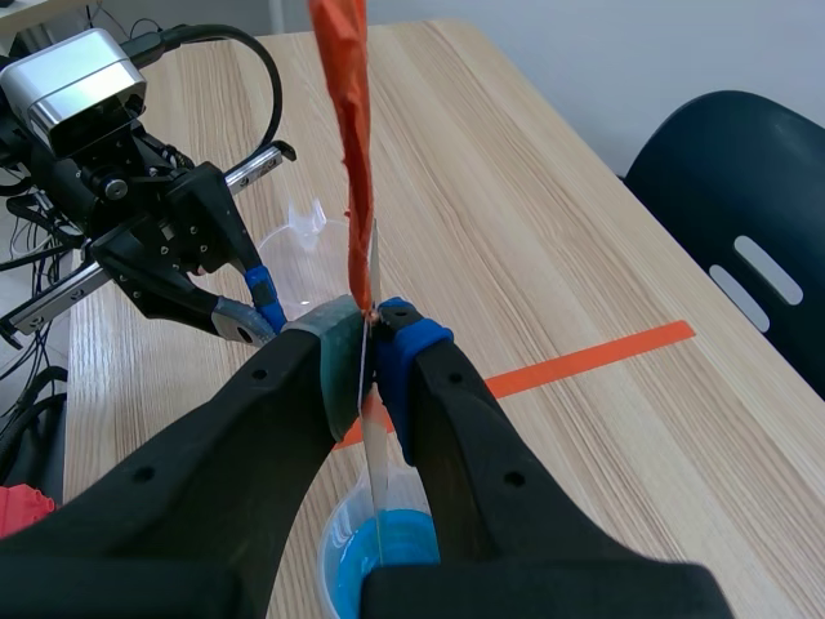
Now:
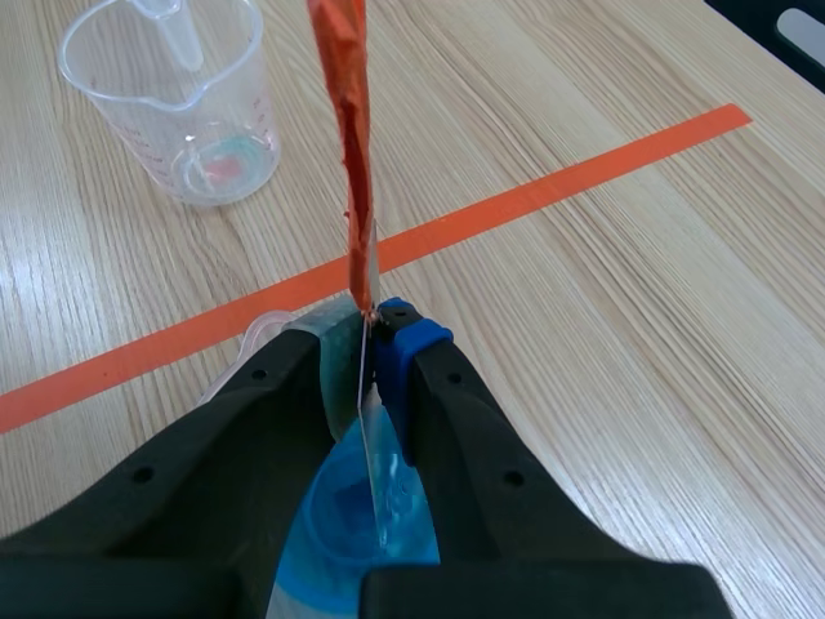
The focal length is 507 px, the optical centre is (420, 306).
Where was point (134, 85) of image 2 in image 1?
[281, 275]
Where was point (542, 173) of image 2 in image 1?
[543, 358]
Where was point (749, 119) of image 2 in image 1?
[694, 333]
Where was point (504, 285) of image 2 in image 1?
hidden
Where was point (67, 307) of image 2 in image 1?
hidden
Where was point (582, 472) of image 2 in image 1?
hidden
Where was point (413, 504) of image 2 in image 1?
hidden
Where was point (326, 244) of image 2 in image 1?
hidden
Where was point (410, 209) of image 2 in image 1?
hidden
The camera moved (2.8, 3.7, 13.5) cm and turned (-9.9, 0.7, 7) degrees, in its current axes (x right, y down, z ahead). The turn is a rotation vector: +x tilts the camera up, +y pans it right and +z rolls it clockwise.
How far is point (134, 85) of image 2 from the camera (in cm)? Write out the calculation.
Match in image 1: (281, 275)
Lens distortion: small
Without the rotation = (281, 275) rotated by (9.9, -0.7, -7) degrees = (263, 203)
Shift in x = 263 - 134 = 129 px
Pixels from centre = 263 - 420 = -157 px
Depth = (focal length × move right - pixels from centre × move ahead) / shift = (507 × 2.8 - (-157) × 13.5) / 129 = (1419.6 - (-2119.5)) / 129 = 3539.1 / 129 = 27.4 cm
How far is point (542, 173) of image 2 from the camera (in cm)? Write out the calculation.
Match in image 1: (543, 358)
Lens distortion: small
Without the rotation = (543, 358) rotated by (9.9, -0.7, -7) degrees = (536, 255)
Shift in y = 255 - 173 = 82 px
Pixels from centre = 255 - 306 = -51 px
Depth = (focal length × move down - pixels from centre × move ahead) / shift = (507 × 3.7 - (-51) × 13.5) / 82 = (1875.9 - (-688.5)) / 82 = 2564.4 / 82 = 31.3 cm
